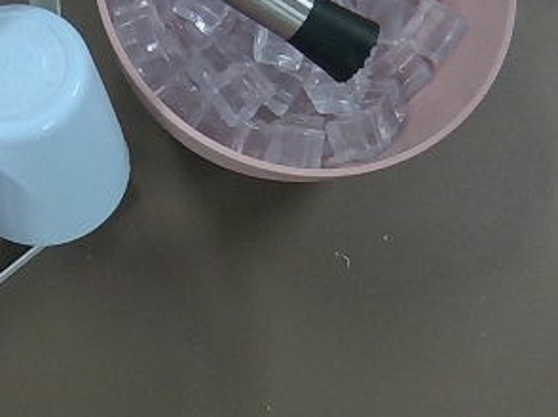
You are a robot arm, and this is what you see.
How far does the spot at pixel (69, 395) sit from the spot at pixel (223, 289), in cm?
Just about 9.9 centimeters.
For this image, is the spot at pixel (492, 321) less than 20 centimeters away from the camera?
Nope.
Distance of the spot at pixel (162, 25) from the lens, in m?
The spot at pixel (162, 25) sits about 0.431 meters away.
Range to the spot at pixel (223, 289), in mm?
It's about 472 millimeters away.
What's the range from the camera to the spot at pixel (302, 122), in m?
About 0.457 meters.
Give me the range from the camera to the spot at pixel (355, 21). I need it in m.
Depth: 0.423 meters.
